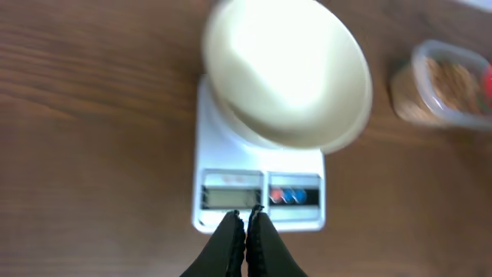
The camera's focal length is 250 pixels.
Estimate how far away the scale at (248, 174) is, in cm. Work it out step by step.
Real span ≈ 15.2 cm
Opposite edges: (195, 154), (323, 159)
Apparent span = √((323 − 195)² + (159 − 154)²) = 128 px
Depth = focal length × real span / apparent span = 250 × 15.2 / 128 = 29.7 cm
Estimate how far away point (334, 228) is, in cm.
30.8
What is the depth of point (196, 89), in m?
0.299
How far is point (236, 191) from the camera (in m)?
0.263
